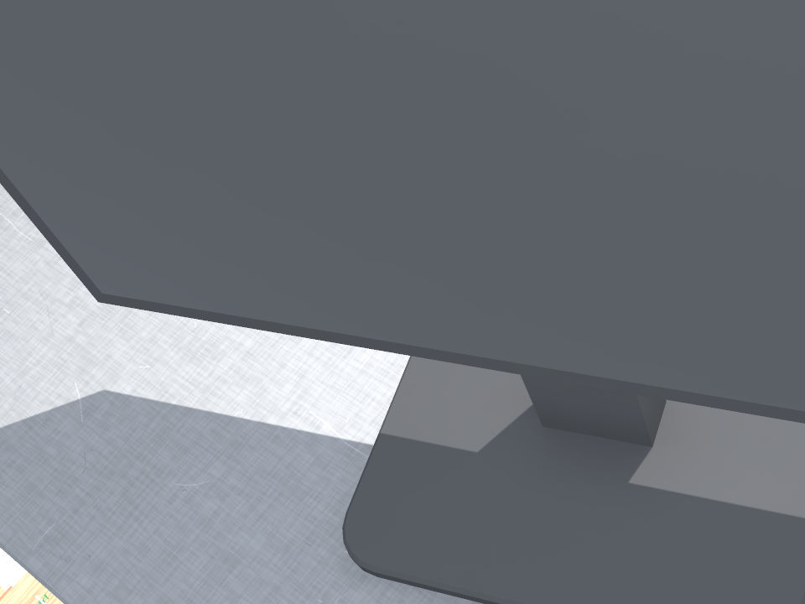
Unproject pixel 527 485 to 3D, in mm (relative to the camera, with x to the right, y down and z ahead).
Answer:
(59, 87, 649)

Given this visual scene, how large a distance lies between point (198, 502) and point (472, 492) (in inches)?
5.91

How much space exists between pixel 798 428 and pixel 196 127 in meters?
0.30

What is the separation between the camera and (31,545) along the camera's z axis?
0.73 m

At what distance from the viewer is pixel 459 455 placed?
0.67 meters

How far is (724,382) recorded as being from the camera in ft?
1.79

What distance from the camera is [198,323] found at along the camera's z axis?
0.78 metres

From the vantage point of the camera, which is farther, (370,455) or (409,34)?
(370,455)

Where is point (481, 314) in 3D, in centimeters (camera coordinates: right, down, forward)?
(3.3, 0.5, 57.0)

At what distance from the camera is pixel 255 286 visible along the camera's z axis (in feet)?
2.05

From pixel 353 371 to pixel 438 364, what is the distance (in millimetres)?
52

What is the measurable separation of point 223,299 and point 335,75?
20.7 centimetres

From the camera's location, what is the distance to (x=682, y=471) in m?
0.63

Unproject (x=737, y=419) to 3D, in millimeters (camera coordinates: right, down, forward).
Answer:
(155, 55, 636)

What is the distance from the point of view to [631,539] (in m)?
0.62

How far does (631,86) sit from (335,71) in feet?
0.34

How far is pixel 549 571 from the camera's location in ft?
2.04

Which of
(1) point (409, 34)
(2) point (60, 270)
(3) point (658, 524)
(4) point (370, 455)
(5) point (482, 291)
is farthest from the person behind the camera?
(2) point (60, 270)

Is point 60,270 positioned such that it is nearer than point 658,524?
No

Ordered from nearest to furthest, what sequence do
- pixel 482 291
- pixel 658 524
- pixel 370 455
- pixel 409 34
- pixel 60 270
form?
pixel 409 34
pixel 482 291
pixel 658 524
pixel 370 455
pixel 60 270

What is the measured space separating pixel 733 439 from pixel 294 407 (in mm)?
230

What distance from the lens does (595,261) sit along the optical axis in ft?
1.66

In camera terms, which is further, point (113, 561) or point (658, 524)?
point (113, 561)
